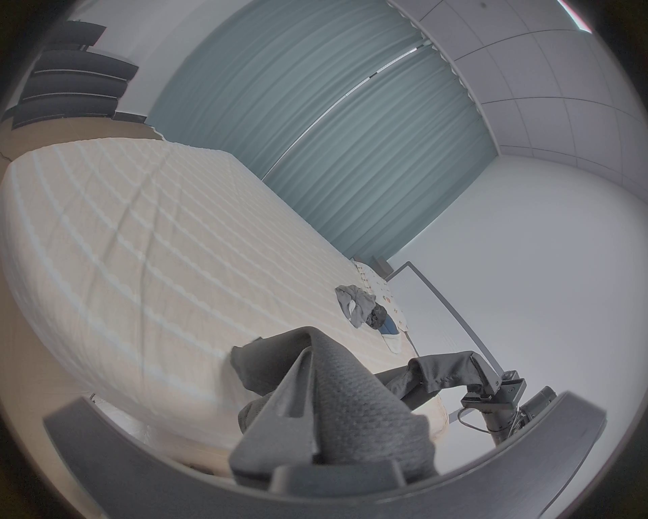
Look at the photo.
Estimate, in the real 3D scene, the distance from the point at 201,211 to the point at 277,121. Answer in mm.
about 1417 millimetres
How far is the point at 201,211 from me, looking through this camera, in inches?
about 18.5 inches
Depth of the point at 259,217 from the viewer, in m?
about 0.781 metres
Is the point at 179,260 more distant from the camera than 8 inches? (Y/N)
Y
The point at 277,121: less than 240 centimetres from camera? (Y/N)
Y
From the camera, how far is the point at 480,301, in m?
about 0.998 metres
